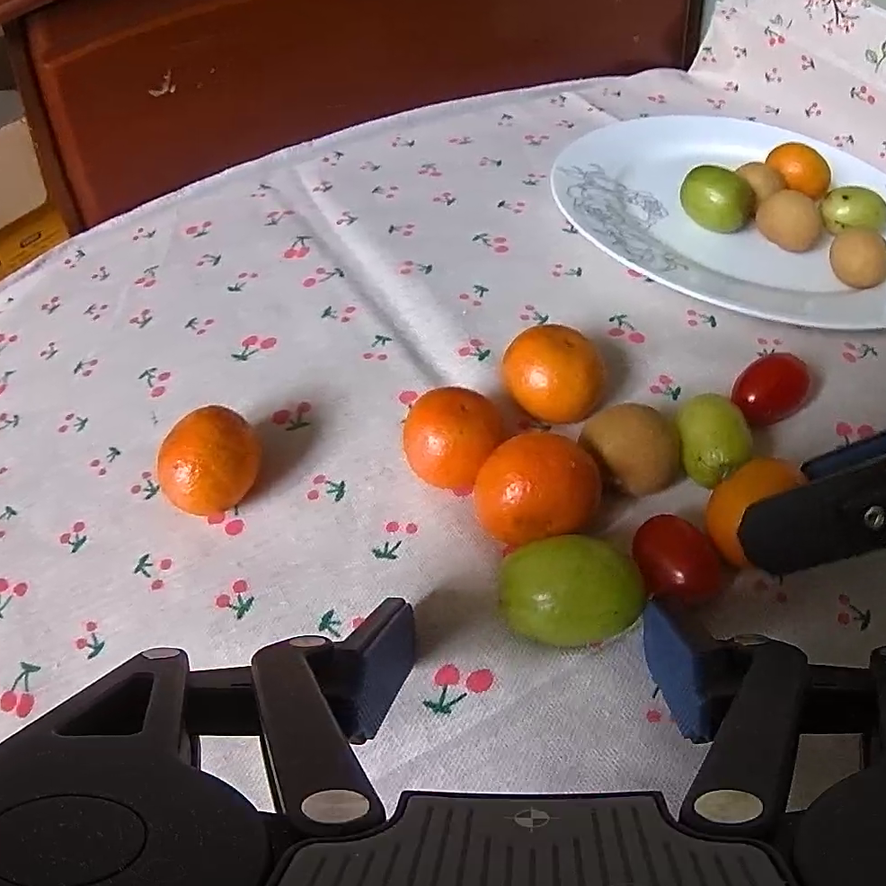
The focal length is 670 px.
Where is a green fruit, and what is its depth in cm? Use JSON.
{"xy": [570, 589], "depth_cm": 15.2}
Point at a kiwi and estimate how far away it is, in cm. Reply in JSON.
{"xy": [630, 449], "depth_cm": 18.2}
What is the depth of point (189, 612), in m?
0.165
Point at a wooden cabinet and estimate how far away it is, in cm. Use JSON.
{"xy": [354, 9], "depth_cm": 29.9}
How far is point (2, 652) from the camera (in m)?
0.147
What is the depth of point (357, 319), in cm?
24.7
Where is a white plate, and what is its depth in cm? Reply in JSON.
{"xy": [758, 270], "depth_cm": 26.7}
